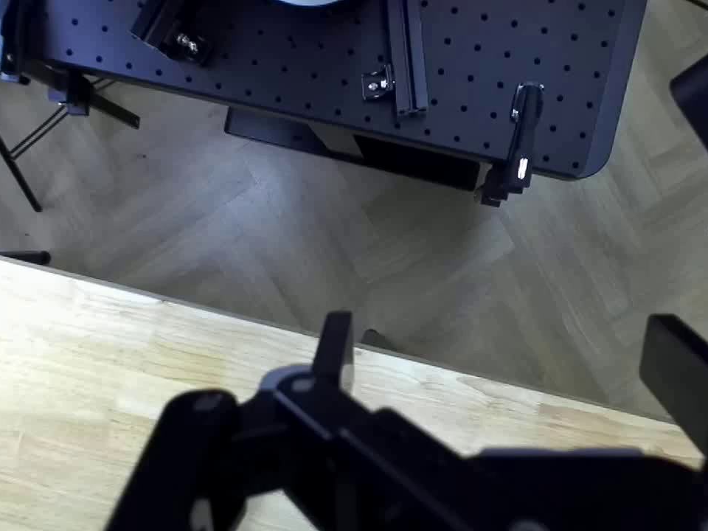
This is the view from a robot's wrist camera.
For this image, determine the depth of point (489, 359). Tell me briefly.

Its depth is about 1.288m.

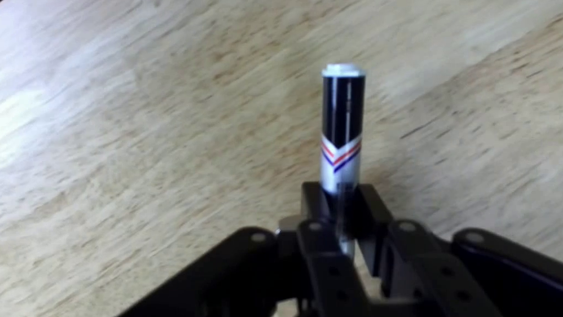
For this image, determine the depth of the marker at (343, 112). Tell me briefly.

Its depth is about 0.148m.

